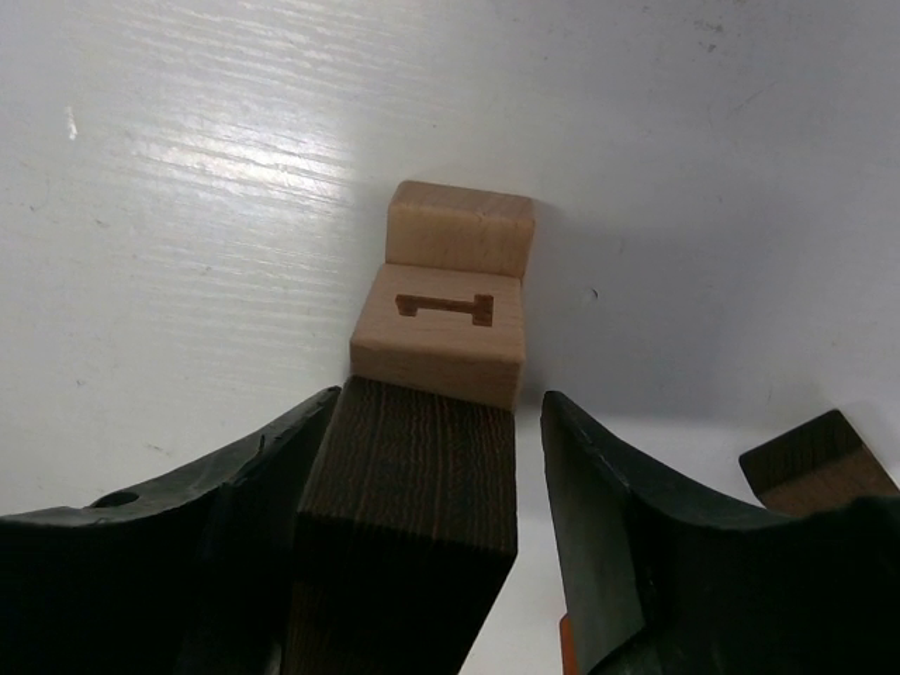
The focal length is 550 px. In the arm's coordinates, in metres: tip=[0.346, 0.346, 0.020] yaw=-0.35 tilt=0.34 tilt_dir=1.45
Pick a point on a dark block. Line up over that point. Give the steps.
Dark block: pixel (404, 549)
Where the gripper would land: (443, 391)
Error right in the picture ≈ 0.004 m
Error up in the picture ≈ 0.030 m, ignoring height (the point only appears below the landing spot because of the viewpoint)
Picture right, in the arm's axes = (cos(yaw), sin(yaw)) = (cos(-0.35), sin(-0.35)) = (0.939, -0.343)
Picture up, in the arm's axes = (-sin(yaw), cos(yaw)) = (0.343, 0.939)
Move = error right × picture right + error up × picture up = 0.004 × (0.939, -0.343) + 0.030 × (0.343, 0.939) = (0.014, 0.027) m
Goal = tip + move = (0.346, 0.346) + (0.014, 0.027) = (0.360, 0.373) m
Distance to move = √(0.014² + 0.027²) = 0.030 m
Lined up to begin with (within 0.02 m)? 0.030 ≥ 0.02, so no
